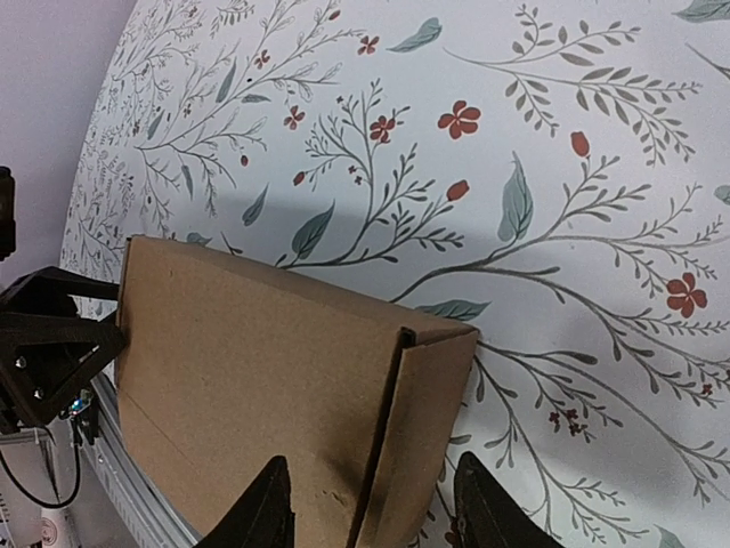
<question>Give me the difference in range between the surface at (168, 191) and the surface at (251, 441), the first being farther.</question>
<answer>14 centimeters.</answer>
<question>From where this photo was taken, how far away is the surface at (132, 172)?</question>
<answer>31 centimeters.</answer>
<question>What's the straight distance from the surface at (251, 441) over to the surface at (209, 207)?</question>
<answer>16 centimeters.</answer>
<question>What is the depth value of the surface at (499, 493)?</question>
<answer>7 centimeters.</answer>
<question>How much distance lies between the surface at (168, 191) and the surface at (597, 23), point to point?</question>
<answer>29 centimeters.</answer>
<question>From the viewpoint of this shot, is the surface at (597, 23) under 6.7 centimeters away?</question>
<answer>No.</answer>
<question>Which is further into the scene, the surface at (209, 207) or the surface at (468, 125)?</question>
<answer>The surface at (209, 207).</answer>
